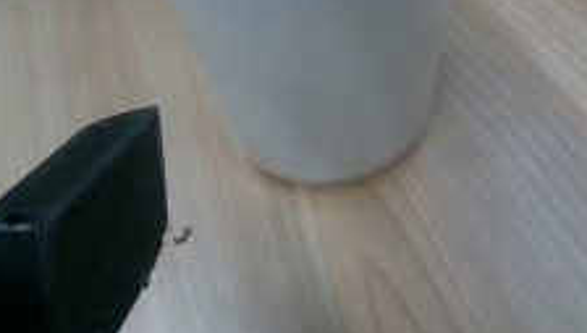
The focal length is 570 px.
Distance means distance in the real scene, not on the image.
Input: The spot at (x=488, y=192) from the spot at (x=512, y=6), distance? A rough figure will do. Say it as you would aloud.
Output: Seventy-seven millimetres.
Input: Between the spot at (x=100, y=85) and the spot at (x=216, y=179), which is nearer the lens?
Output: The spot at (x=216, y=179).
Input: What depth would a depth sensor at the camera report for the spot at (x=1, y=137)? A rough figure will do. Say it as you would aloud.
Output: One hundred ninety-one millimetres.
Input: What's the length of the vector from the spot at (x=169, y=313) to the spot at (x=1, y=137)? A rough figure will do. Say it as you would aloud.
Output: Eighty-eight millimetres.
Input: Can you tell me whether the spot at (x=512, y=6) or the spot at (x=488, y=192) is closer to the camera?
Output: The spot at (x=488, y=192).
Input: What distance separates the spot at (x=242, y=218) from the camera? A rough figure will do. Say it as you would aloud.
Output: One hundred sixty-three millimetres.
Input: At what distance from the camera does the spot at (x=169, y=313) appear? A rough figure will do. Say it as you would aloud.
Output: One hundred fifty-two millimetres.
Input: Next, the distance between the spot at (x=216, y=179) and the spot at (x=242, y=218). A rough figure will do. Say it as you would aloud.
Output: Sixteen millimetres.
